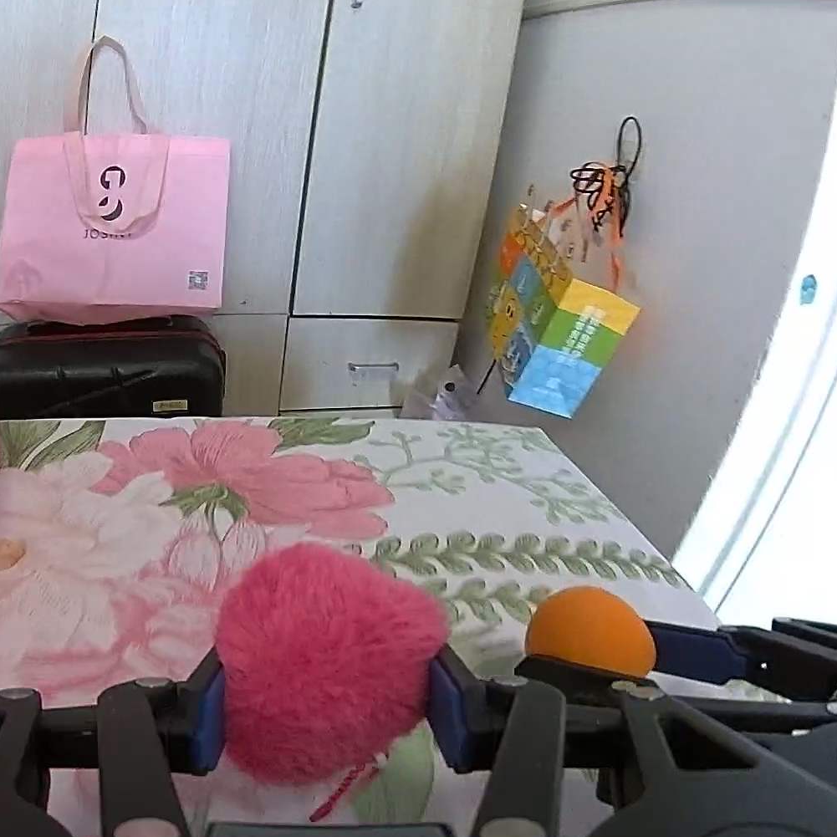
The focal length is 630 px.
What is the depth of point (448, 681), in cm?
11.8
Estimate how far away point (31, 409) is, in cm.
75.0
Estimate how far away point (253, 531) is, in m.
0.311
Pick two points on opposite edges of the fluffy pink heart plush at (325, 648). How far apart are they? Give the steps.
Actual size ≈ 5.7 cm
Endpoints: (282, 784), (355, 555)
Apparent size = √((355 − 282)² + (784 − 555)²) = 240 px
